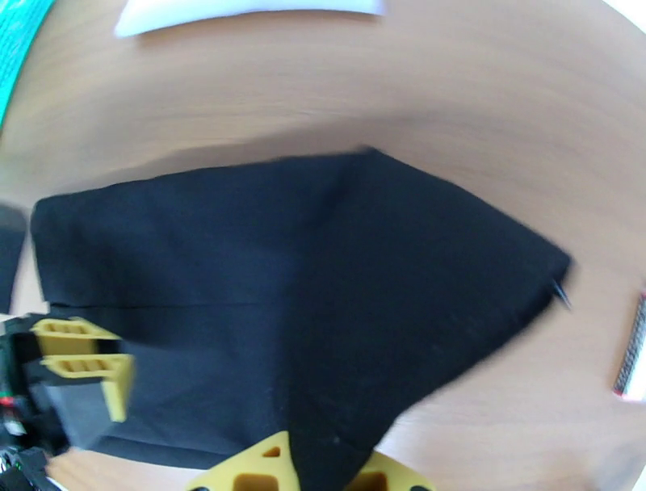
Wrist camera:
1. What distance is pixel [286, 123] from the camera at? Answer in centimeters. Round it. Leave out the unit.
21
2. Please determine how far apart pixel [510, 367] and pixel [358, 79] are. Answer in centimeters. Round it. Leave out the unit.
23
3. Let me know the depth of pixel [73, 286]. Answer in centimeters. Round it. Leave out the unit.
22
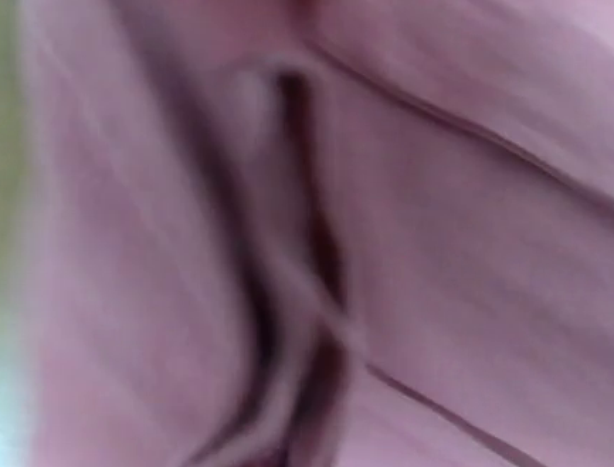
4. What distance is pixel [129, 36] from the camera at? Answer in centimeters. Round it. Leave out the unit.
18
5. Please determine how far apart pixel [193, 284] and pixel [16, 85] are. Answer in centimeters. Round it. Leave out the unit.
9
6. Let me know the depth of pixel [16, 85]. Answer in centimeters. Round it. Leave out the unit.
18
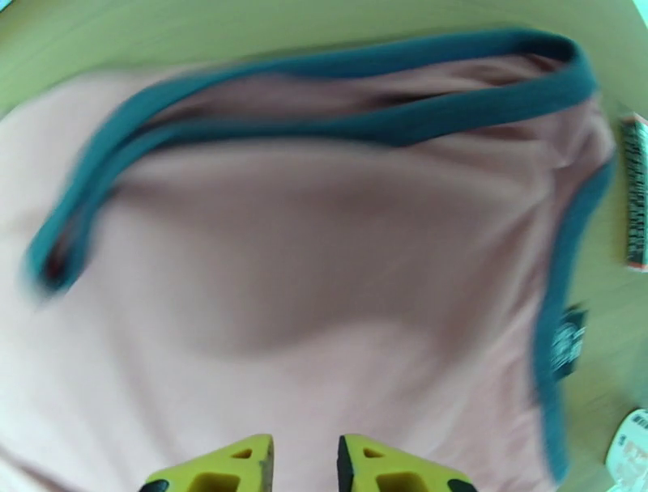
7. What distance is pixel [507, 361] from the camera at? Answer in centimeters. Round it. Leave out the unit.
14
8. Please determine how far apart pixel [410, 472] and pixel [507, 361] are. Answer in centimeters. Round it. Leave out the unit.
10
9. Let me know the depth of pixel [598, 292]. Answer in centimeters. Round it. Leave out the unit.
14
